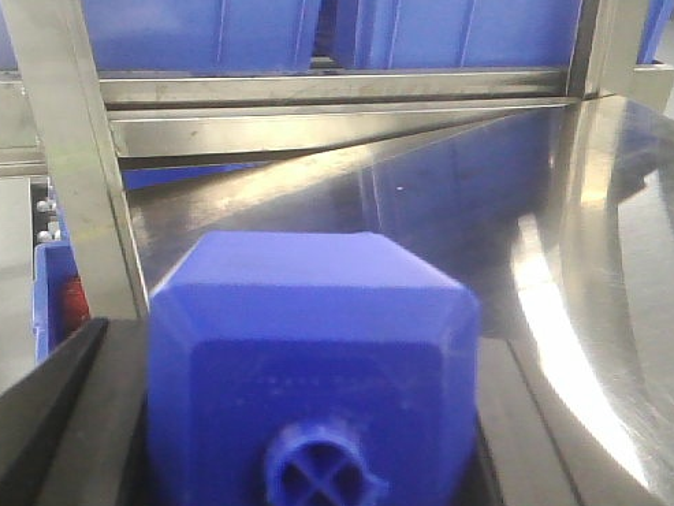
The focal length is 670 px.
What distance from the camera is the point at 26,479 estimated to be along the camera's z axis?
0.231ft

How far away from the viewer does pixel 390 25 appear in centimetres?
76.7

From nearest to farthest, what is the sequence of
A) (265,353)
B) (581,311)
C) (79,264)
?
(265,353), (581,311), (79,264)

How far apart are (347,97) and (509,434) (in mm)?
694

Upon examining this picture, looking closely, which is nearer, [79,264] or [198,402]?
[198,402]

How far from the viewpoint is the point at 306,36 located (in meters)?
0.793

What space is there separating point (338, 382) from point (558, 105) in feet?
2.715

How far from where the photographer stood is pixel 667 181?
2.163 feet

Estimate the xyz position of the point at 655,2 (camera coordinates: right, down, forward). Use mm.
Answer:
(409, -325, 896)

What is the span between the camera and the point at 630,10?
2.596ft

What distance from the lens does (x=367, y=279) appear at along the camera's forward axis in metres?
0.086

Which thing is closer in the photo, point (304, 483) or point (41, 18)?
point (304, 483)

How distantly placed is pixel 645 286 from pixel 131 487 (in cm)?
50.7

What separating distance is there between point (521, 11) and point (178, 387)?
0.842m

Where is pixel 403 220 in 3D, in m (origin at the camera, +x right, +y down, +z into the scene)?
(0.060, -0.029, 0.607)

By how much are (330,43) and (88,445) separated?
810 mm

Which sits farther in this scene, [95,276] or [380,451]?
[95,276]

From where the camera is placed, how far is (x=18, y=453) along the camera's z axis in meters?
0.071

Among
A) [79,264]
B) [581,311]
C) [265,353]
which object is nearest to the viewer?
[265,353]

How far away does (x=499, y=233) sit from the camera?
1.928 feet

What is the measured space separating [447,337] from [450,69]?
78.6 centimetres

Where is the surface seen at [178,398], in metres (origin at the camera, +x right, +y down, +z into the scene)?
(-0.018, 0.017, 0.077)

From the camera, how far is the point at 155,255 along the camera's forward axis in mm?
560
